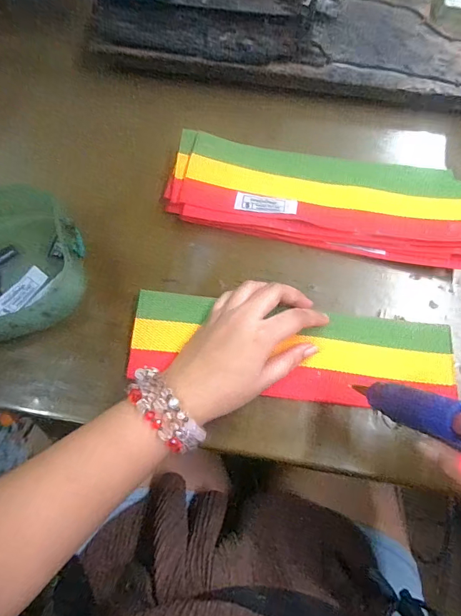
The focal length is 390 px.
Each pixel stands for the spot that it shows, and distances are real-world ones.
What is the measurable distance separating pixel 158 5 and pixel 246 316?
361 mm

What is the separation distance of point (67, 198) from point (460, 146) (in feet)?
1.392

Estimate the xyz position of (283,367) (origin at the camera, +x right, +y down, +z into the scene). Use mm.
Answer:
(43, 48, 314)

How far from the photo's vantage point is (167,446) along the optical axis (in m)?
0.286

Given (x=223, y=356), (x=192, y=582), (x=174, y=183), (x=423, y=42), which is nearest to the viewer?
(x=223, y=356)

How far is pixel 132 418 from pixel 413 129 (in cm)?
41.2

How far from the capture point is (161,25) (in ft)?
1.390

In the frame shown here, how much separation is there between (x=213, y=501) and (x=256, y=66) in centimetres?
46.6

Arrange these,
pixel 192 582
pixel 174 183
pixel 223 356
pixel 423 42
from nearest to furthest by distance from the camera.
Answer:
1. pixel 223 356
2. pixel 192 582
3. pixel 174 183
4. pixel 423 42

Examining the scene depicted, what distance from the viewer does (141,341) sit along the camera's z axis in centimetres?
34.7

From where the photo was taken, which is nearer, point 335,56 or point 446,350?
point 446,350

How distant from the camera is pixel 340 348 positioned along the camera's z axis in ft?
1.120

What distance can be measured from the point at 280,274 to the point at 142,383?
6.34 inches

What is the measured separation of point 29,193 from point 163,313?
173mm

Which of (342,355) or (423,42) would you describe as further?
(423,42)

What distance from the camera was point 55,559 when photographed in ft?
0.865

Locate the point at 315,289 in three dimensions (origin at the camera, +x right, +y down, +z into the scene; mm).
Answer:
(79, -17, 360)

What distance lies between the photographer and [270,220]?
373mm

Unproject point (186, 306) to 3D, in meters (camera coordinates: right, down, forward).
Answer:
(-0.040, -0.001, 0.357)

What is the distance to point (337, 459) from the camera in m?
0.317

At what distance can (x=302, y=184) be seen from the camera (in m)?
0.375

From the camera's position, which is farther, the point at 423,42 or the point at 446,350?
the point at 423,42

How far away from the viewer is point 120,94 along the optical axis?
453 mm
